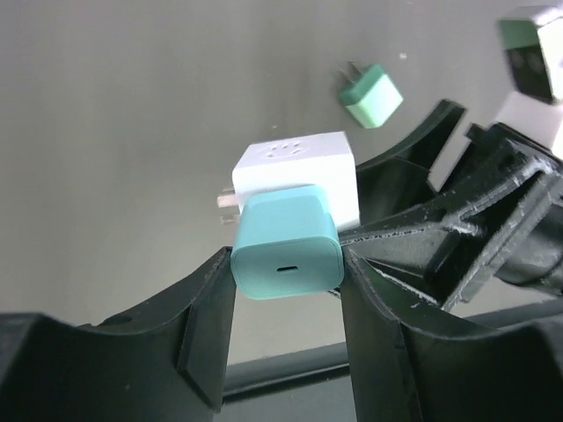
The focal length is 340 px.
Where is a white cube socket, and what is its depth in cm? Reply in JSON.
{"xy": [319, 160], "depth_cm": 15.8}
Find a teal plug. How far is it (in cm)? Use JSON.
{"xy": [370, 97], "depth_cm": 31.1}
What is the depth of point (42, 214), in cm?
26.0
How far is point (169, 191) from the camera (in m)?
0.289
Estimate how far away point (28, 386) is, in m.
0.037
